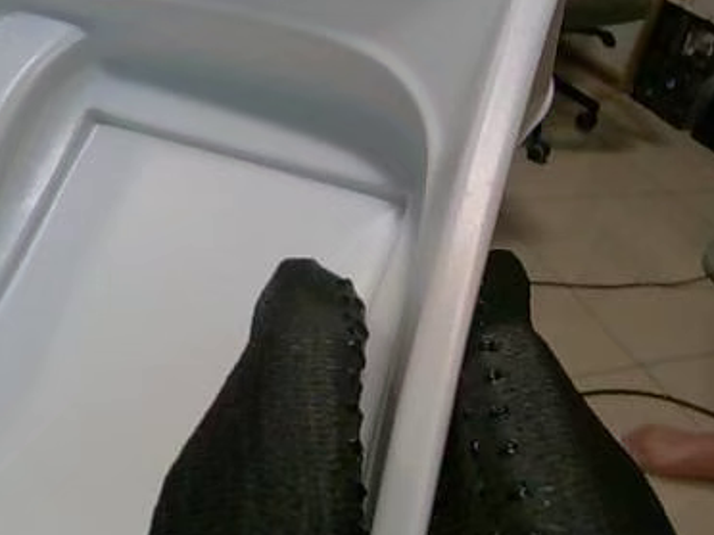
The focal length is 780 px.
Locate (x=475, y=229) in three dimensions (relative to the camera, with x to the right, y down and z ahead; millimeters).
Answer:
(12, -4, 79)

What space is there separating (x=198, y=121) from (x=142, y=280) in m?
0.03

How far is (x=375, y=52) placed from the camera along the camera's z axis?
4.71 inches

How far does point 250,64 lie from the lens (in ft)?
0.43

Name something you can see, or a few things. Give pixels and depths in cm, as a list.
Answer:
- tray (98,317): 13.3 cm

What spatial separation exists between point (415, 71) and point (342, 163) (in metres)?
0.03

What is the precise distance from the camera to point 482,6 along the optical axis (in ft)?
0.35

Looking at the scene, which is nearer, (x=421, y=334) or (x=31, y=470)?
(x=421, y=334)

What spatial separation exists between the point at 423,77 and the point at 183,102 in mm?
49

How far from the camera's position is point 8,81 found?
136 mm

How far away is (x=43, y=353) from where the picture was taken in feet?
0.44

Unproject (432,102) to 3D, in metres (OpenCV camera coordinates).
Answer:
(0.011, -0.025, 0.118)

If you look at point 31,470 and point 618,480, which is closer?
point 618,480

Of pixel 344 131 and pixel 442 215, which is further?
pixel 344 131

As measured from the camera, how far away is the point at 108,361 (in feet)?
0.43

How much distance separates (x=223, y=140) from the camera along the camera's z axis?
14.0 centimetres

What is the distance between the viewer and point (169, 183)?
140mm

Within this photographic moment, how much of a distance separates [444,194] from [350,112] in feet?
0.14
